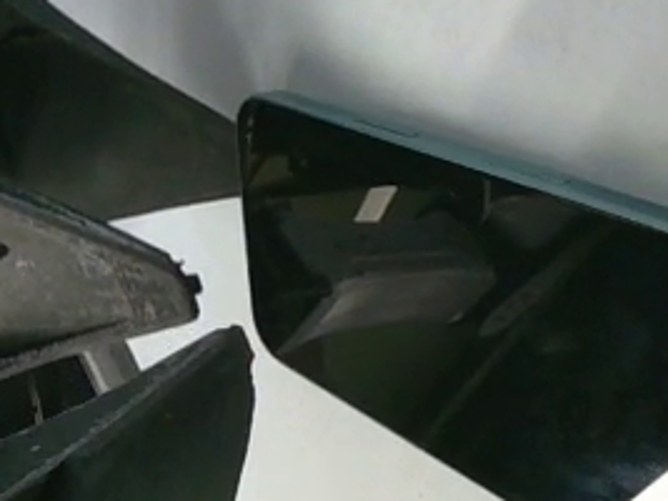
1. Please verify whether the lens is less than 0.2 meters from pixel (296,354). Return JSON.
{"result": false}
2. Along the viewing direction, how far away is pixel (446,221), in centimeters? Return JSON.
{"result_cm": 20}
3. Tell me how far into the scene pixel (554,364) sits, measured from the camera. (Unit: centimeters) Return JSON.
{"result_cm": 18}
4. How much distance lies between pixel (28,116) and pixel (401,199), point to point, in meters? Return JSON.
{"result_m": 0.11}
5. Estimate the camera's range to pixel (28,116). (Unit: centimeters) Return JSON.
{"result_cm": 27}
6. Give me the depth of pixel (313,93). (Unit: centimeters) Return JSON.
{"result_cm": 24}
